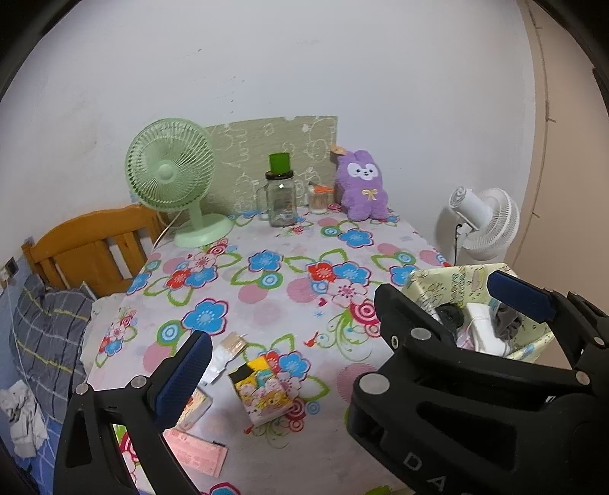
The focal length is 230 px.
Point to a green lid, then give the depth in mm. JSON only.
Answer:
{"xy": [279, 163], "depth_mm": 520}

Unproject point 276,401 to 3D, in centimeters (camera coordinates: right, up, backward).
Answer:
(-3.2, -14.3, -21.6)

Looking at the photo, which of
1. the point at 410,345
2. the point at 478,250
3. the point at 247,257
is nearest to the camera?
the point at 410,345

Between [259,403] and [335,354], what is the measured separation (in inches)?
4.72

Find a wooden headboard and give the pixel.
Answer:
(91, 244)

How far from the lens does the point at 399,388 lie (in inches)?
1.92

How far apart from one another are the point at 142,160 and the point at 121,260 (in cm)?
52.5

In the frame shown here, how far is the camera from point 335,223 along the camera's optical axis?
608 millimetres

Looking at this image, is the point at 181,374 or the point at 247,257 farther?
the point at 247,257

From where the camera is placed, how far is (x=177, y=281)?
16.88 inches

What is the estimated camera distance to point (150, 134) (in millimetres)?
337

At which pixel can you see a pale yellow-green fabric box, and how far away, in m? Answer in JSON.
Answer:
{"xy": [449, 278], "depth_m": 0.274}

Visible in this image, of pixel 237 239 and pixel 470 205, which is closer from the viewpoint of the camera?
pixel 237 239

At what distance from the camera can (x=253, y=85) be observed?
48.9cm

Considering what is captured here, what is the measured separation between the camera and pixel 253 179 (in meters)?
0.654

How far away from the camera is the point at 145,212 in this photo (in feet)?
1.930

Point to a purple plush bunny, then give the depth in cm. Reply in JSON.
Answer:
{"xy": [362, 187], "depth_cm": 59.1}

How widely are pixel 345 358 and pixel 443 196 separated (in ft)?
2.619

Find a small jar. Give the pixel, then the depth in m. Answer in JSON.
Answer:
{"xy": [318, 198], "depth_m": 0.635}

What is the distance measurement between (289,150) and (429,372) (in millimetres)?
682

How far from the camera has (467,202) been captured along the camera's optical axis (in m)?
0.618

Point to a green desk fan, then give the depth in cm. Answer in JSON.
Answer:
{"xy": [171, 179], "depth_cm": 39.8}

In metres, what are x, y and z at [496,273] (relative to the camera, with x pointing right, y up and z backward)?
(0.128, -0.005, -0.120)
